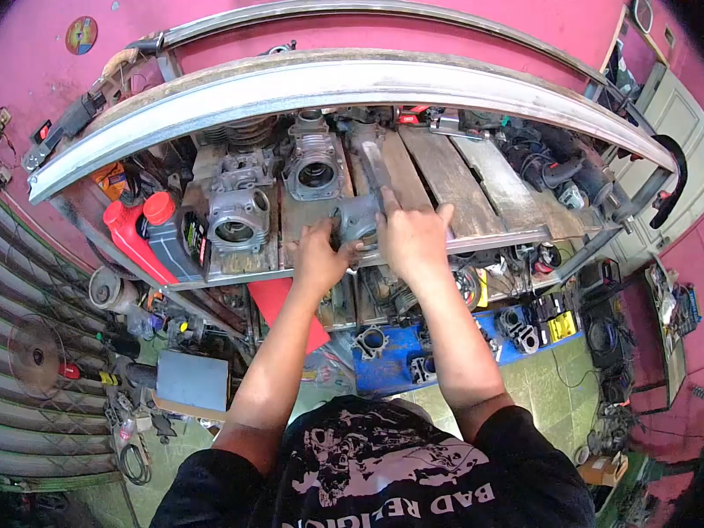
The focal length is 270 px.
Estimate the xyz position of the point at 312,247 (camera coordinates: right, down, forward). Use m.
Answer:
(-0.060, -0.025, 0.412)

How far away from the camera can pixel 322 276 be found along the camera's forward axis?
1.316 ft

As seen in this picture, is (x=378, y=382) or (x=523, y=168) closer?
(x=523, y=168)

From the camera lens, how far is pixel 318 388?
1.217 meters

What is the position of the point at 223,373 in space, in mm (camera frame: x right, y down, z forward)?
(-530, 456, 970)

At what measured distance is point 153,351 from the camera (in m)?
1.408

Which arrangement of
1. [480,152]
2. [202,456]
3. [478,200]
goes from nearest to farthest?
1. [202,456]
2. [478,200]
3. [480,152]

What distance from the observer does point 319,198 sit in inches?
23.26

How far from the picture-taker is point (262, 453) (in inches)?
11.17

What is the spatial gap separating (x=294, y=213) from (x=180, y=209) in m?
0.244

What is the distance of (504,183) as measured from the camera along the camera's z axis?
66.4 centimetres

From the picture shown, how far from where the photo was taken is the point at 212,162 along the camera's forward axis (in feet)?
2.141

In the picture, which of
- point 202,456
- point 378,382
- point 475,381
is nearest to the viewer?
point 202,456

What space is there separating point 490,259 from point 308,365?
0.986m

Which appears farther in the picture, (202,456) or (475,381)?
(475,381)

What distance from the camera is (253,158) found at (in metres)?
0.542

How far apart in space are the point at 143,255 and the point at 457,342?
0.522 m

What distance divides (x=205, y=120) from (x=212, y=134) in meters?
0.524

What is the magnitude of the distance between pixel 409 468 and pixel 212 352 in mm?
1440

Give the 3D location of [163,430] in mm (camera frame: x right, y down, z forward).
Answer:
(-1143, 1031, 1134)

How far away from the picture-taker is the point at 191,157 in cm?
75.7

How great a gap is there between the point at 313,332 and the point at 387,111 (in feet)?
2.524

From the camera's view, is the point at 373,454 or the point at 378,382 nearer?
the point at 373,454
